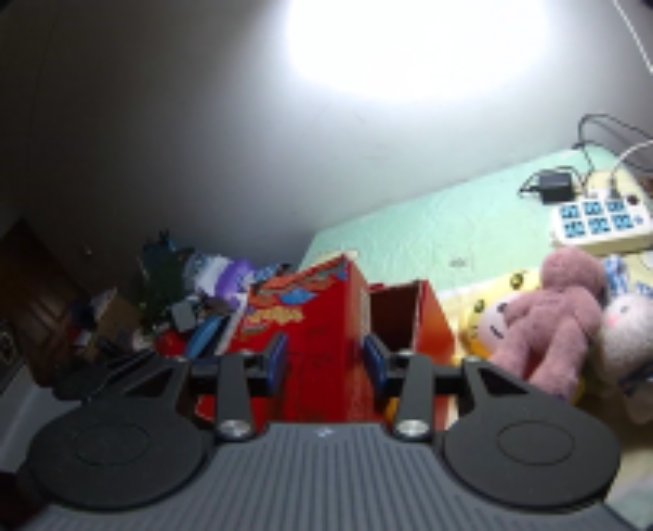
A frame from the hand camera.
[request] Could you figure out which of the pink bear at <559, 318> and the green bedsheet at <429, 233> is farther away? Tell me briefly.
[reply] That would be the green bedsheet.
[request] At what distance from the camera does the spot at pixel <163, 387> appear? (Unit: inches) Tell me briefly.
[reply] It's roughly 3.0 in from the lens.
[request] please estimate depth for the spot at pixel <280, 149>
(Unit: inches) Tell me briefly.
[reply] The depth is 27.3 in.
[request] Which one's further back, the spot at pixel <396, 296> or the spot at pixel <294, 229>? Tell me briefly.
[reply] The spot at pixel <294, 229> is further away.
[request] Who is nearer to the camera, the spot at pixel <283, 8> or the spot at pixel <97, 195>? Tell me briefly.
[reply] The spot at pixel <283, 8> is the nearer one.
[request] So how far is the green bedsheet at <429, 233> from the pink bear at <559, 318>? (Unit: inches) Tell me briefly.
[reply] Estimated: 15.5 in.
